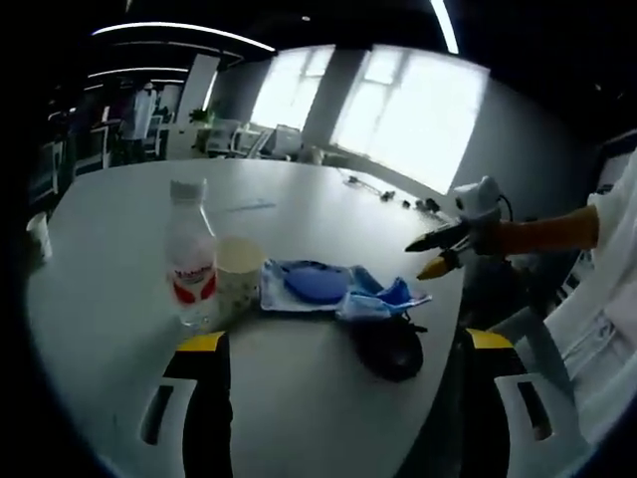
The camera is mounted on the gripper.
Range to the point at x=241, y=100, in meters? Looks like 3.782 meters.
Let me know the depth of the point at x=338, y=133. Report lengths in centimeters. 276.4 centimeters or so.
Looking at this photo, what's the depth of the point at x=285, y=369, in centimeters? The camera is 20.7 centimeters from the point at x=285, y=369.
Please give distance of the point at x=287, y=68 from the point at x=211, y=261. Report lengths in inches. That's roughly 184.3 inches.
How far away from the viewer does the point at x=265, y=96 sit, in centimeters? 349.8 centimeters from the camera.
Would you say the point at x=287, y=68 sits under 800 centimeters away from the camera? yes
